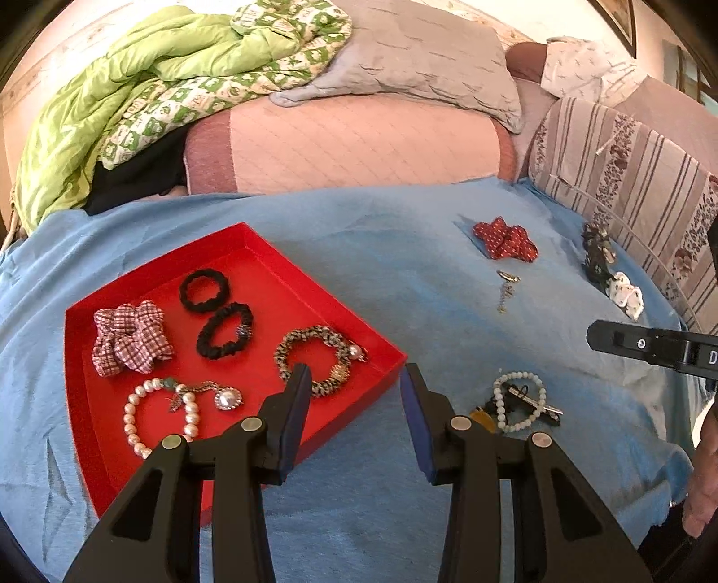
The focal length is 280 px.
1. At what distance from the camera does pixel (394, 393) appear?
19.6 centimeters
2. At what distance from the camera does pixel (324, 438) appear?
15.5 centimeters
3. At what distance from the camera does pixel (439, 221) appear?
40.0 centimeters
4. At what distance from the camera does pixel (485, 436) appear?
6.8 centimeters
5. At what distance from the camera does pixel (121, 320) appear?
17.1 centimeters
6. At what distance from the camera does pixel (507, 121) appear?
56.6 centimeters
